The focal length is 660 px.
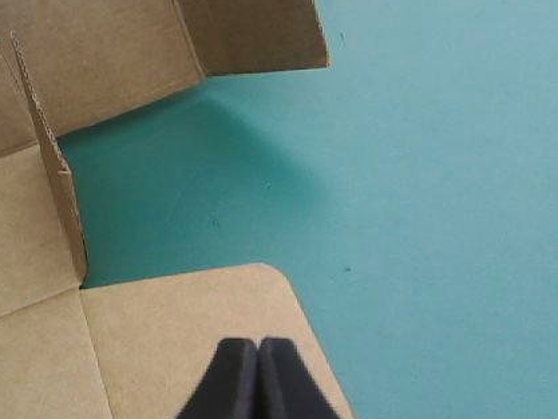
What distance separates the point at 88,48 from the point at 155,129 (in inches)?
2.59

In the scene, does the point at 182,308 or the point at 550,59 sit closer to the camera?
the point at 182,308

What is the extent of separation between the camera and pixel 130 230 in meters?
0.358

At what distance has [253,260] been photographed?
34.1 centimetres

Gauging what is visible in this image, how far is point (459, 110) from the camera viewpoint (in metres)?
0.385

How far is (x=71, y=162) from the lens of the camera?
0.389m

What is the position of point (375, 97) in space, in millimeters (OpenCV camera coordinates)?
(57, -67, 397)

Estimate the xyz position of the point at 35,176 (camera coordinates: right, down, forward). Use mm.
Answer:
(-141, -19, 377)

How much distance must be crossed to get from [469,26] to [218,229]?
20.9 cm

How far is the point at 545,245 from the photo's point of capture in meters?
0.331

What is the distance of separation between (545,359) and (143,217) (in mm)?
211

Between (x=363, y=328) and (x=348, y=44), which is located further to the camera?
(x=348, y=44)

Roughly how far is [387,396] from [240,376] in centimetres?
20.9

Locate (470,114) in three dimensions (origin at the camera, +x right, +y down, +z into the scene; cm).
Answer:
(10.8, -5.4, 38.3)

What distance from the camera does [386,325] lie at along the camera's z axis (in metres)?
0.314

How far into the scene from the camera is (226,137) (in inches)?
15.35

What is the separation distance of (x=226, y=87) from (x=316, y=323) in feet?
0.558

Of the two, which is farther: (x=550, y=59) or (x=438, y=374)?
(x=550, y=59)

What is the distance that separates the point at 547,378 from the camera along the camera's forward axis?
294 millimetres

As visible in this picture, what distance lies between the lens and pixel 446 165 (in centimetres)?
36.4

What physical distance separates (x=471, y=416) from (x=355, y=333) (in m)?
0.061
